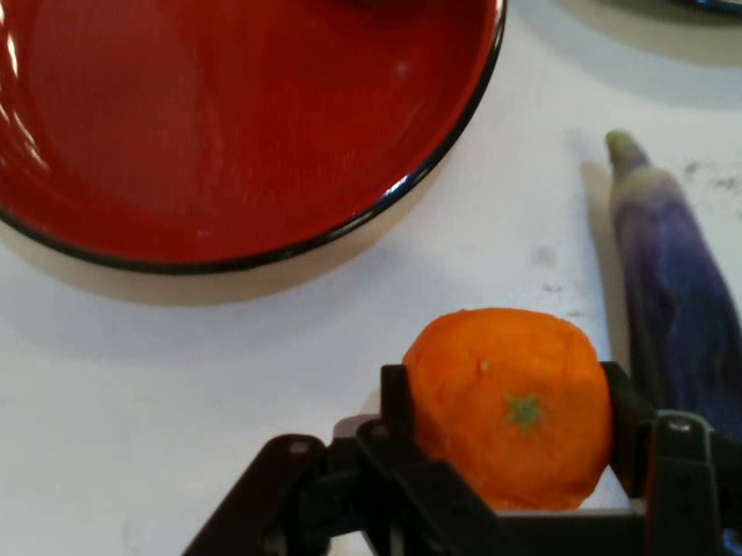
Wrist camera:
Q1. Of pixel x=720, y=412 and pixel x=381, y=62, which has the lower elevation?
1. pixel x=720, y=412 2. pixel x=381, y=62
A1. 2.

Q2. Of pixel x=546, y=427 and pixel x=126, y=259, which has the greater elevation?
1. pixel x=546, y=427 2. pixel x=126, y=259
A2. 1.

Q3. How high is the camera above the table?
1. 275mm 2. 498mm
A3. 1.

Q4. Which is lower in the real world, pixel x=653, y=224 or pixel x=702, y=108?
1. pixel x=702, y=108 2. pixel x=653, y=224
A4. 1.

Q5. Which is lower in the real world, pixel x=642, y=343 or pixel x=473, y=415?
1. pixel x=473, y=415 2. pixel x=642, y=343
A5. 2.

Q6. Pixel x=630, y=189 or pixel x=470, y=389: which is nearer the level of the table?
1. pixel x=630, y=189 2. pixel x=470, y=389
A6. 1.

